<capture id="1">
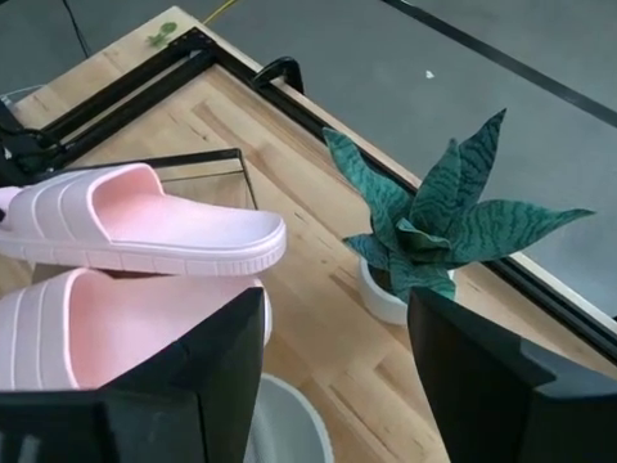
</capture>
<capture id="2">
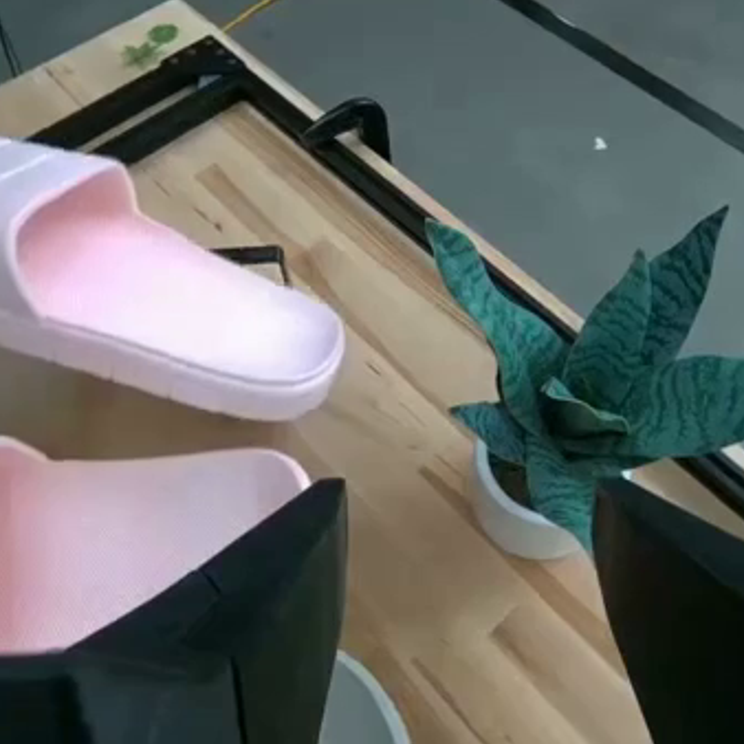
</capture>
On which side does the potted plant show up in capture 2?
Right
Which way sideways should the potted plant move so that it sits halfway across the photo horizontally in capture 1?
Left
